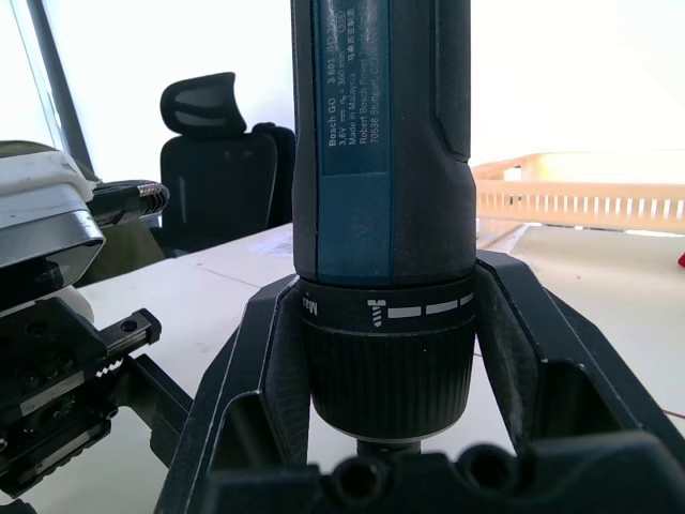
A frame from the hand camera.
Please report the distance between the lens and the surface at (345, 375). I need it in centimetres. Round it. 8 cm
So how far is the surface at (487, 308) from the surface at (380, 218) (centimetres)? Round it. 3 cm
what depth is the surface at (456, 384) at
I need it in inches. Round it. 3 in
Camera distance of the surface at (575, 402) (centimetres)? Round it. 6 cm
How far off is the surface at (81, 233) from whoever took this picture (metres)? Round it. 0.10 m
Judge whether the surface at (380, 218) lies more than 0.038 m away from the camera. yes
